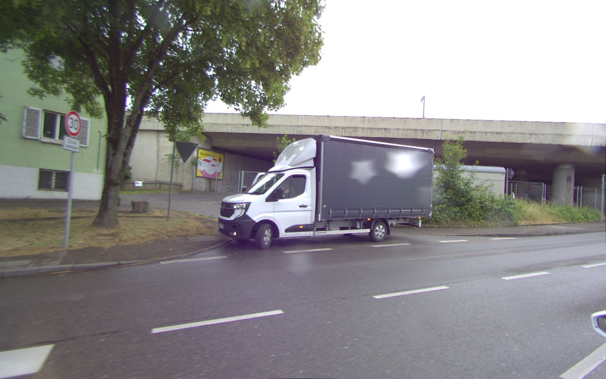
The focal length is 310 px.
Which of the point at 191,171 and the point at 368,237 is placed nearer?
the point at 368,237

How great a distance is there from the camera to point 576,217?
19782 mm

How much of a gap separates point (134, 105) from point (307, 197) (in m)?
5.52

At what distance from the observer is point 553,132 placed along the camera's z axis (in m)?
25.3

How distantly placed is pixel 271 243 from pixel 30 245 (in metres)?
5.74

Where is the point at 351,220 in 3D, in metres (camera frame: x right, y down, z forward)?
(1.58, 0.93, 10.59)

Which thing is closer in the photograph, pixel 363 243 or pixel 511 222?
pixel 363 243

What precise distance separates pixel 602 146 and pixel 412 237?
86.8 feet

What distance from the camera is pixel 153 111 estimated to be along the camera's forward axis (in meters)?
13.4

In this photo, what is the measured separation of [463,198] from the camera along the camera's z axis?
636 inches

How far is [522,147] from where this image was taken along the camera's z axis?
27.9 meters

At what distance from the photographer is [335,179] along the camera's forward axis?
948 cm

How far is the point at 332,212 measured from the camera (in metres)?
9.56

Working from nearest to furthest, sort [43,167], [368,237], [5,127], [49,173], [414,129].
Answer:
[368,237]
[5,127]
[43,167]
[49,173]
[414,129]

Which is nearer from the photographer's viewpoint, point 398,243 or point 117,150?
point 117,150

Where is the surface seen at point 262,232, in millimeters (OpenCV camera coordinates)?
(-1165, 1061, 8395)

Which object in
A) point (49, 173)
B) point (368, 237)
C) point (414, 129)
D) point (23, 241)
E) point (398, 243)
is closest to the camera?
point (23, 241)

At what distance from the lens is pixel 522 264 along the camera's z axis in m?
7.12

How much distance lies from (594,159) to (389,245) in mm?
29414

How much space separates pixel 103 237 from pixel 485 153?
98.9 feet

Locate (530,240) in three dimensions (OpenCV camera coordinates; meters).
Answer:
(8.20, 1.70, 11.34)

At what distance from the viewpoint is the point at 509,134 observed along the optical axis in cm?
2582

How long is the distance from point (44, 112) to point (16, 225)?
11130mm
